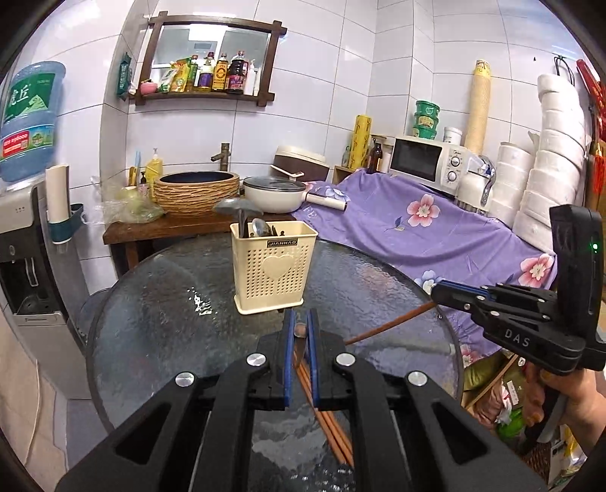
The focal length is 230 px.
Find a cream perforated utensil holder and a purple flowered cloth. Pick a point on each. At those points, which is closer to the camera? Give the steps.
Cream perforated utensil holder: pixel (270, 265), depth ≈ 39.5 cm
Purple flowered cloth: pixel (394, 219), depth ≈ 103.4 cm
Compare the depths: 39.5 < 103.4
Closer to the camera: cream perforated utensil holder
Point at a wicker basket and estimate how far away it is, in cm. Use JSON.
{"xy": [181, 193], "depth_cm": 75.3}
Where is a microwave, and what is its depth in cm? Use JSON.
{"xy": [436, 164], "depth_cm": 94.1}
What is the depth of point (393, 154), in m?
1.176
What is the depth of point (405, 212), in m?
1.017
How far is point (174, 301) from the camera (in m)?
0.421
